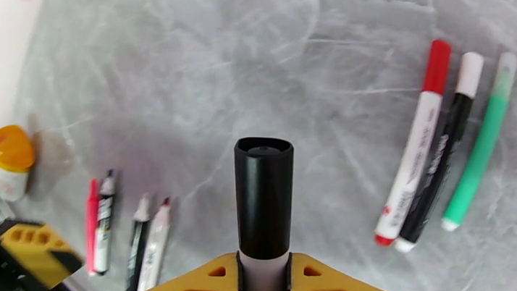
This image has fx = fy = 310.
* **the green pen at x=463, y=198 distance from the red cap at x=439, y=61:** 9 centimeters
